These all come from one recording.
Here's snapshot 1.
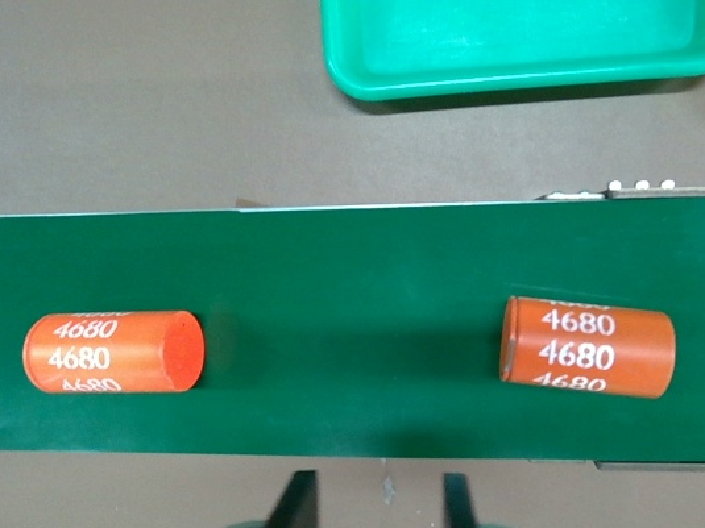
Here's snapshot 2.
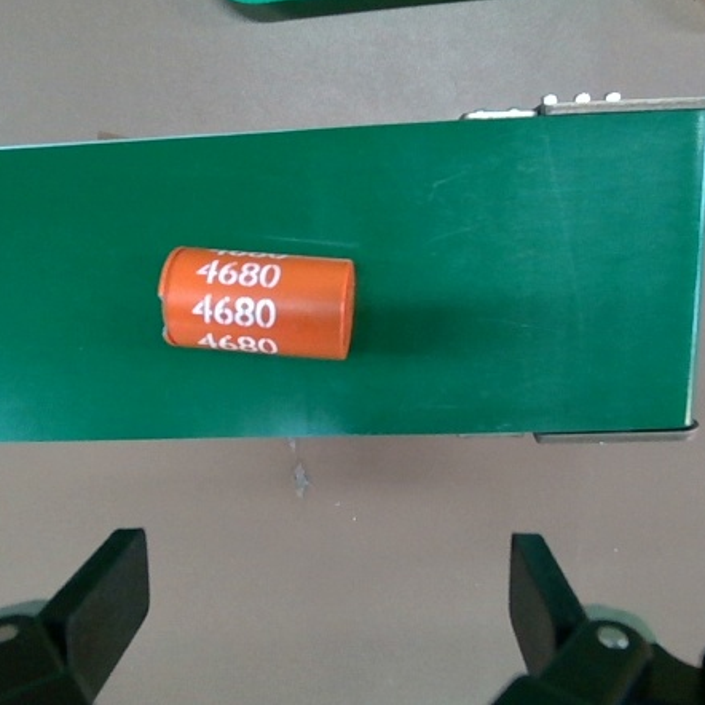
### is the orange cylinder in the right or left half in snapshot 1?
left

